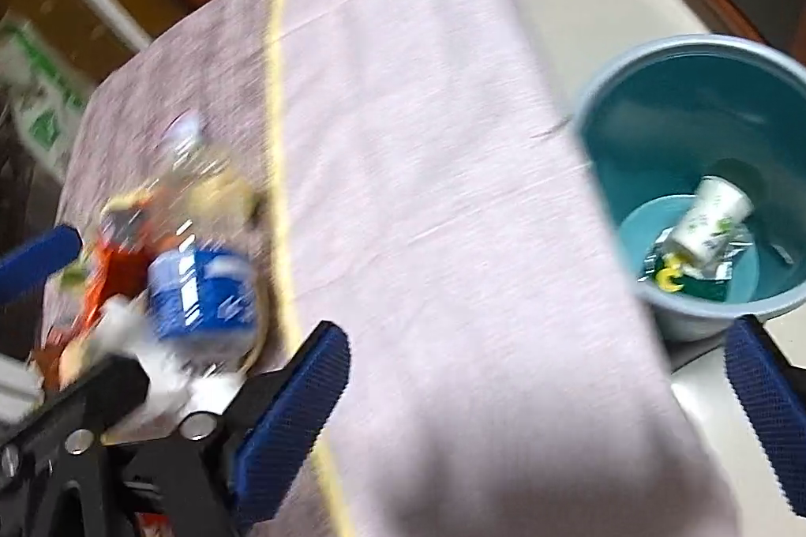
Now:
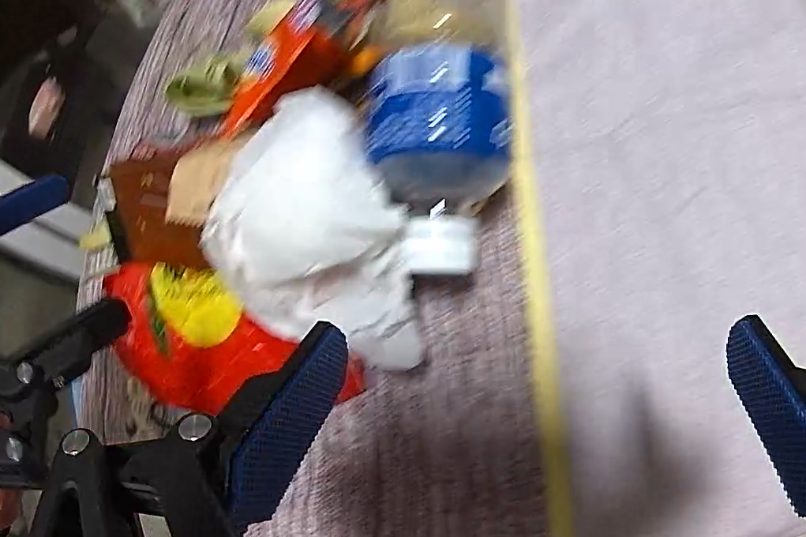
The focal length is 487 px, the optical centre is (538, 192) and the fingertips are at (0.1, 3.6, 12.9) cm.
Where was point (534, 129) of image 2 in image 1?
[294, 275]
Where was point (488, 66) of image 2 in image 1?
[211, 257]
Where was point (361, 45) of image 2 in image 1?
[143, 250]
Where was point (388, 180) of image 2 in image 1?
[177, 352]
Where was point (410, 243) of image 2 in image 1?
[196, 397]
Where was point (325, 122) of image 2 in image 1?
[123, 322]
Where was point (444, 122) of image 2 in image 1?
[186, 310]
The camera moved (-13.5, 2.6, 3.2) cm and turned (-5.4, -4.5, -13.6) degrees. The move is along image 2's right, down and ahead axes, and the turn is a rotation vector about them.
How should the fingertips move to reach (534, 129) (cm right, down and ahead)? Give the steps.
Same point in image 1: (294, 275)
Lens distortion: too large to triangulate
Depth ≈ 26.0 cm
Right of the camera = (x - centre x) × depth / focal length = (534 - 538) × 26.0 / 487 = -0.2 cm
Down from the camera = (y - centre y) × depth / focal length = (129 - 192) × 26.0 / 487 = -3.4 cm
From the fingertips = (right, down, depth) - fingertips = (-0.2, -3.4, 26.0) - (0.1, 3.6, 12.9) = (-0.3, -7.0, 13.1) cm
If I closed now, would that point be between the fingertips? no
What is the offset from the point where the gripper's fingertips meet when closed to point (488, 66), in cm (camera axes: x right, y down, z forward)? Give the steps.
Same point in image 1: (211, 257)
Lens distortion: too large to triangulate
Depth ≈ 19.3 cm
Right of the camera = (x - centre x) × depth / focal length = (488 - 538) × 19.3 / 487 = -2.0 cm
Down from the camera = (y - centre y) × depth / focal length = (66 - 192) × 19.3 / 487 = -5.0 cm
From the fingertips = (right, down, depth) - fingertips = (-2.0, -5.0, 19.3) - (0.1, 3.6, 12.9) = (-2.1, -8.6, 6.4) cm
If I closed now, would that point be between the fingertips? no
